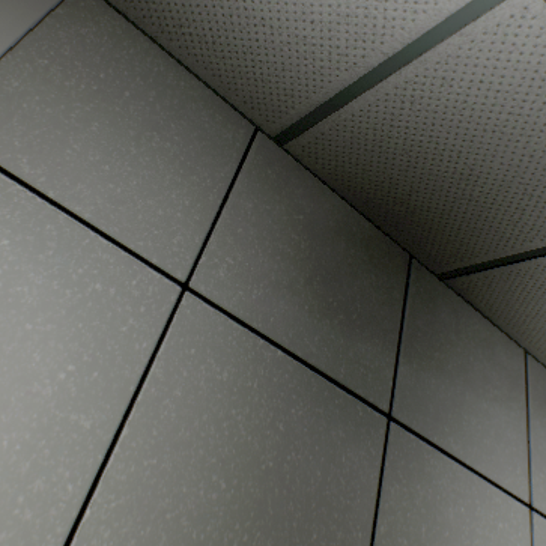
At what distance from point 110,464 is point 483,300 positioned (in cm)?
175

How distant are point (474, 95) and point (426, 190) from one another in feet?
1.49

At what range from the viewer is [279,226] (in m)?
1.72

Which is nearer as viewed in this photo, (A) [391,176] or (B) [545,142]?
(B) [545,142]

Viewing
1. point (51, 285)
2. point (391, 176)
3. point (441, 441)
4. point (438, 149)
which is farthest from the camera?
point (441, 441)

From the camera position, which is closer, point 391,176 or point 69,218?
point 69,218

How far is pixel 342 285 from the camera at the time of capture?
186cm

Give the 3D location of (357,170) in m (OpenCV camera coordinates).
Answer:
(0.32, -0.40, 1.79)

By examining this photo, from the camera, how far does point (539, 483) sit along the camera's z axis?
2361 mm

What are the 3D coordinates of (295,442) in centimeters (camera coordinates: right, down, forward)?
(6, 50, 157)

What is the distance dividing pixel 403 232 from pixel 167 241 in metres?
1.05

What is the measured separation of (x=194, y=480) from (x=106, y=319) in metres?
0.47

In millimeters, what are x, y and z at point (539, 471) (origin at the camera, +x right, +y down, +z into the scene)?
(1193, 860, 2386)

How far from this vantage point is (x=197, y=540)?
52.0 inches

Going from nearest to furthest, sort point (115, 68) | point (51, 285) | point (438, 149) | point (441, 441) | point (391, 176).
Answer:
point (51, 285)
point (115, 68)
point (438, 149)
point (391, 176)
point (441, 441)

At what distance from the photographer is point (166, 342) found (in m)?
1.37

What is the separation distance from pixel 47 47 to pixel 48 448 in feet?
3.50

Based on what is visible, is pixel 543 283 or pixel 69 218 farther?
pixel 543 283

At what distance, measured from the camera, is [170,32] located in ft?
4.83

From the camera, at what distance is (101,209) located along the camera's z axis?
1317mm

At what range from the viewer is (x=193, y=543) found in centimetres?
131

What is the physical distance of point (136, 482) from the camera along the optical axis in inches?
49.2

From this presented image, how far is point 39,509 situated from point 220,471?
454 millimetres
